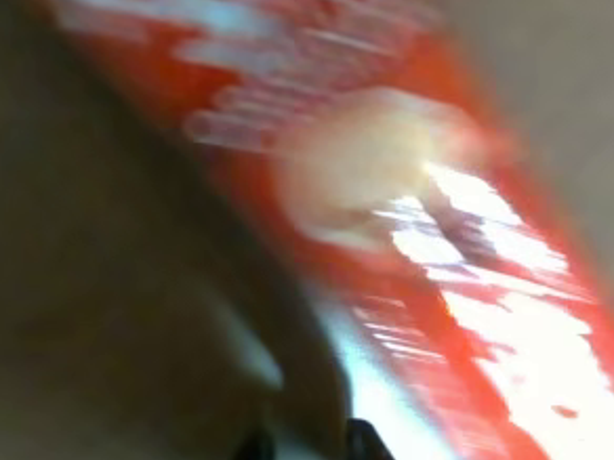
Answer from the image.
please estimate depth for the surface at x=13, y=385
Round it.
~8 cm
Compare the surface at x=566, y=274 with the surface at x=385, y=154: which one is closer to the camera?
The surface at x=385, y=154
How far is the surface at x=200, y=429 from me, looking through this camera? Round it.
~9 cm
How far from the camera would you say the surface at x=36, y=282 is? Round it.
~8 cm
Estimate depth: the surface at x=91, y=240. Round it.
~8 cm
